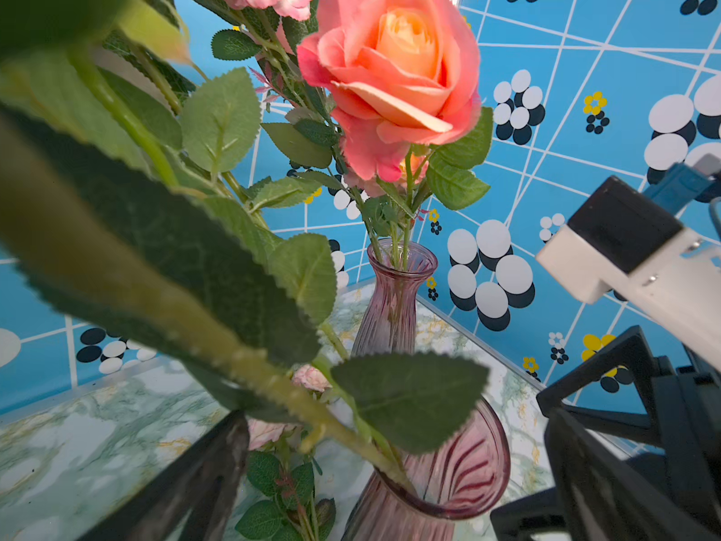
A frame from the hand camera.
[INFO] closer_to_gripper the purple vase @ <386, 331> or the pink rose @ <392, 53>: pink rose
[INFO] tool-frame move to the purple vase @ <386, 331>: 0.5 cm to the left, then 20.5 cm down, then 28.4 cm forward
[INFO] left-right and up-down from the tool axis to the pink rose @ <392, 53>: 0.1 cm to the right, then 10.0 cm up
